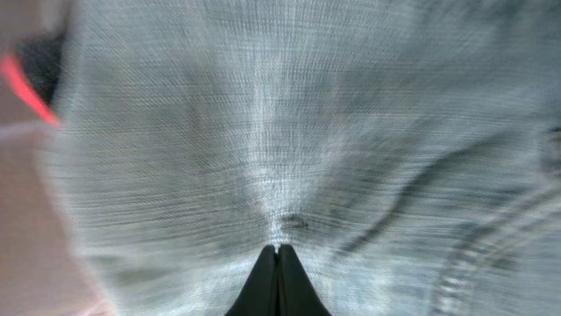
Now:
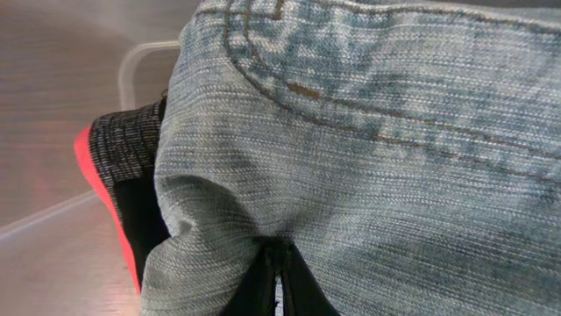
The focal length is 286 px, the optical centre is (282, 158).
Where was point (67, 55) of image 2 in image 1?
out of view
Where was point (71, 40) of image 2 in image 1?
out of view
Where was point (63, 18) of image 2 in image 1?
out of view
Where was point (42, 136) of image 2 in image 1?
out of view
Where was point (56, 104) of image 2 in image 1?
out of view
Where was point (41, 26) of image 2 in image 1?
out of view
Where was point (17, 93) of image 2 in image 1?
out of view
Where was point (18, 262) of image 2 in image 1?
out of view
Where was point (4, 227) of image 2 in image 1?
out of view
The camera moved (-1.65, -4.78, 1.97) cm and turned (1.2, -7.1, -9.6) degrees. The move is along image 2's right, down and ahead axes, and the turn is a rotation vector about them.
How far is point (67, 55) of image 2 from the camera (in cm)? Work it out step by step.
Same point in image 1: out of view, so can't triangulate
Depth ≈ 16.8 cm
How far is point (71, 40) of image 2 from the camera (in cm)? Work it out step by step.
Same point in image 1: out of view, so can't triangulate
Depth ≈ 16.6 cm
